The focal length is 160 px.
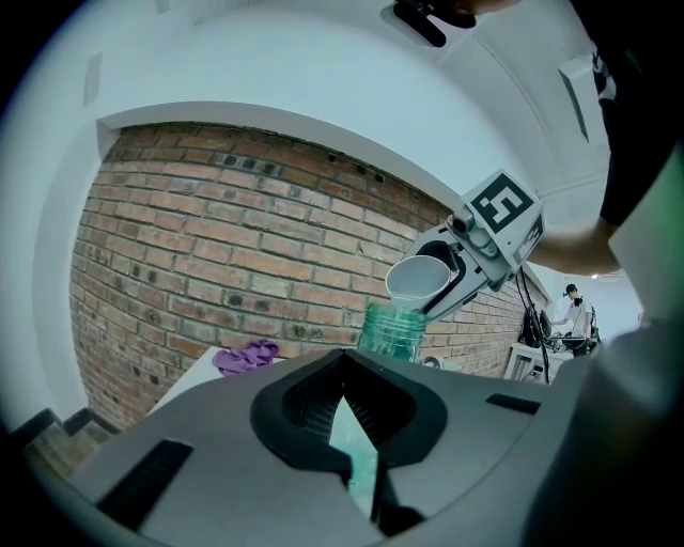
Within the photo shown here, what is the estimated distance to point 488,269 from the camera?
149 millimetres

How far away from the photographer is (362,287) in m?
0.516

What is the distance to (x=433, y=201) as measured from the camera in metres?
0.637

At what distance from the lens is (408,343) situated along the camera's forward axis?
0.464ft

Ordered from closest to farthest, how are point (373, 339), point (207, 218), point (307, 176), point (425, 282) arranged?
1. point (373, 339)
2. point (425, 282)
3. point (207, 218)
4. point (307, 176)

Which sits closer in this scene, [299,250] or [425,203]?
[299,250]

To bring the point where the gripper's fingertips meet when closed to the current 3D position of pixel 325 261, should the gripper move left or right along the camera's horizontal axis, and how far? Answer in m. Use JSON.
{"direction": "left", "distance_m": 0.052}

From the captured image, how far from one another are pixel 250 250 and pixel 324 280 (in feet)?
0.751

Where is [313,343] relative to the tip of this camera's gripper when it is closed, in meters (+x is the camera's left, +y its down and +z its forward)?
(0.087, 0.162, 0.351)

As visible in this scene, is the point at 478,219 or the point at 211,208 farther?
the point at 211,208

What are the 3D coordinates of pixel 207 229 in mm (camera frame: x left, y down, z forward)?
(377, -124, 378)

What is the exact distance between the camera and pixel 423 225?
0.611m

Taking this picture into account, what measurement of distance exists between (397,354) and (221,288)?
17.96 inches

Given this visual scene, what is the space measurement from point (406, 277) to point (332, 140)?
1.541 ft

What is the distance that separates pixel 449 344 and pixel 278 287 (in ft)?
2.598

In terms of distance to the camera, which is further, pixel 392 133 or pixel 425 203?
pixel 425 203

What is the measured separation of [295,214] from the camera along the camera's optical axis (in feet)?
1.497

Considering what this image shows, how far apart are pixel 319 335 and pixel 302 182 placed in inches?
18.99

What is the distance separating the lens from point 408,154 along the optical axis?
0.425 metres

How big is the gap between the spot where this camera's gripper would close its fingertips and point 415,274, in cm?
14.2

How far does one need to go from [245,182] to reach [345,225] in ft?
1.125

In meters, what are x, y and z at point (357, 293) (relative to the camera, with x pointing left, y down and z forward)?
(-0.056, 0.067, 0.510)

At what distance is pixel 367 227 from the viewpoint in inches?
20.80

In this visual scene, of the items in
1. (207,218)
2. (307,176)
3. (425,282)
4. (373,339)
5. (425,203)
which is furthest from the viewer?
(425,203)

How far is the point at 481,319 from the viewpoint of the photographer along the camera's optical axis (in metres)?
0.753

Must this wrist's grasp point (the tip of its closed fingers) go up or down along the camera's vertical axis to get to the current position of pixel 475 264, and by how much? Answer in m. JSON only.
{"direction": "up", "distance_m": 0.063}

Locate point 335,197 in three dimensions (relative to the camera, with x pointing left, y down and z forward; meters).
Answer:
(0.016, -0.246, 0.497)
